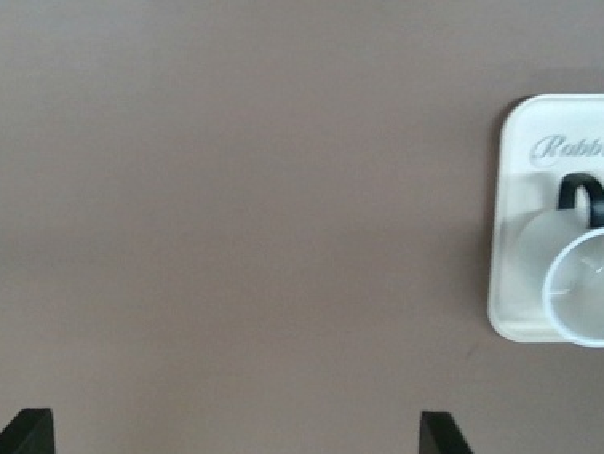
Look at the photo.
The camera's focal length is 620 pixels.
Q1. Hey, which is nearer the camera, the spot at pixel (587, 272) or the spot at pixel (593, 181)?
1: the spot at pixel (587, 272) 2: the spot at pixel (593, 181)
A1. 2: the spot at pixel (593, 181)

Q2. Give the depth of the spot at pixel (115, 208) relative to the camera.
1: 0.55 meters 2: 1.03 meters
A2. 1: 0.55 meters

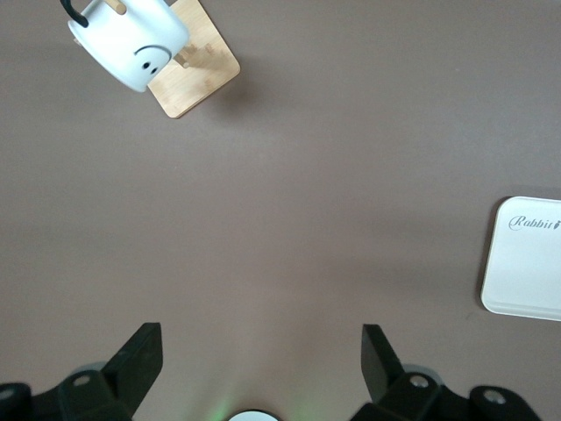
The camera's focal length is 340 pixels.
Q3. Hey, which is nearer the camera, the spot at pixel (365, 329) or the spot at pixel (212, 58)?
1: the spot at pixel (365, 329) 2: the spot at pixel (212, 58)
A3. 1: the spot at pixel (365, 329)

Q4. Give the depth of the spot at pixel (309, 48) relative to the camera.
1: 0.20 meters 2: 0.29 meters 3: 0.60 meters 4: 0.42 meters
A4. 3: 0.60 meters

